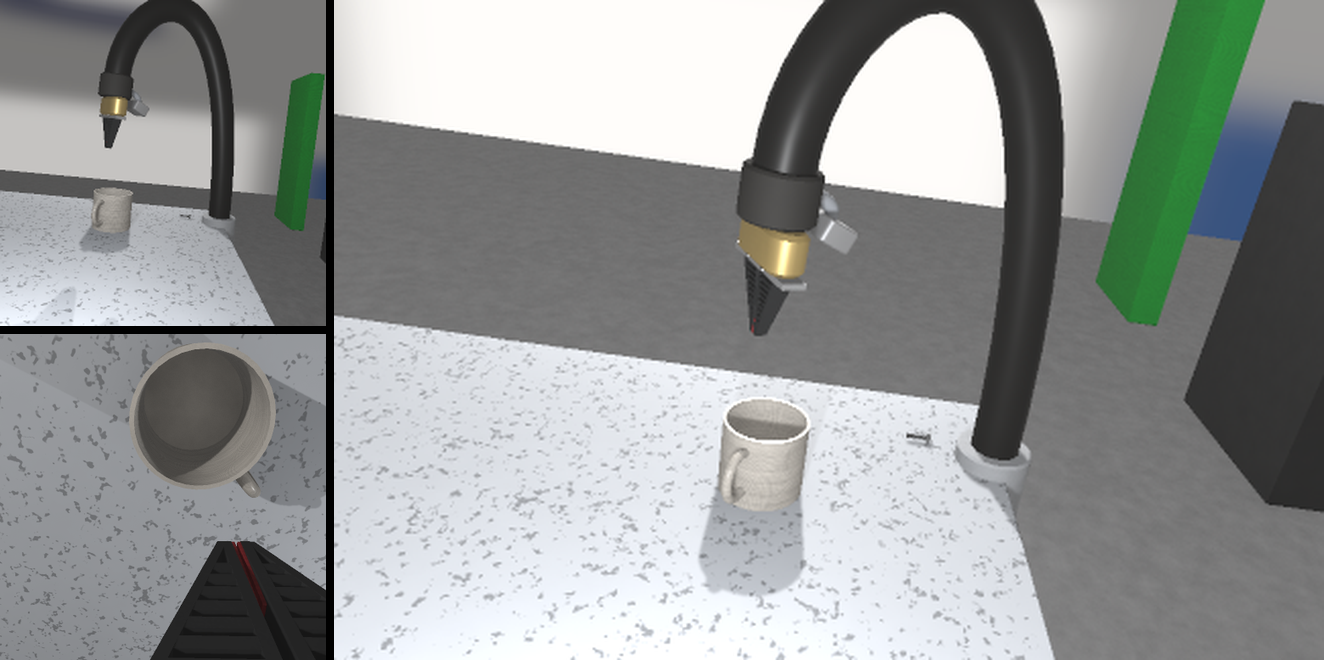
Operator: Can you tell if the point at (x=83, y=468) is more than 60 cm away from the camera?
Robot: no
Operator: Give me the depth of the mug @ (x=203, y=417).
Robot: ~25.9 cm
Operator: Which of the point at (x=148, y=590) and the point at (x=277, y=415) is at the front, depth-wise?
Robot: the point at (x=277, y=415)
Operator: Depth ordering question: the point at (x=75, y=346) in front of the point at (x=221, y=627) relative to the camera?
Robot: no
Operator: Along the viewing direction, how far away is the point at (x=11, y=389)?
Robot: ~25.6 cm
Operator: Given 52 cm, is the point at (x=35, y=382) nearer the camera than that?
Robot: yes
